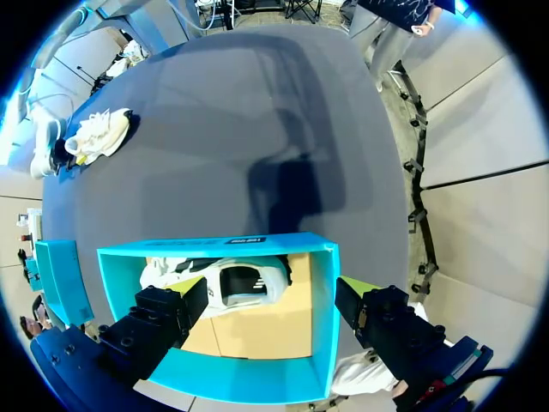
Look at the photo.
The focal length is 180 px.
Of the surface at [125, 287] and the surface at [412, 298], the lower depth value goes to the surface at [125, 287].
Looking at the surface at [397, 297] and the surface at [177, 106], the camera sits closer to the surface at [397, 297].
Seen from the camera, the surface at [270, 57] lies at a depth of 34.7 cm.
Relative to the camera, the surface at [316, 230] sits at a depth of 32.9 cm.
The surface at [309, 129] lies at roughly 33.8 cm from the camera.
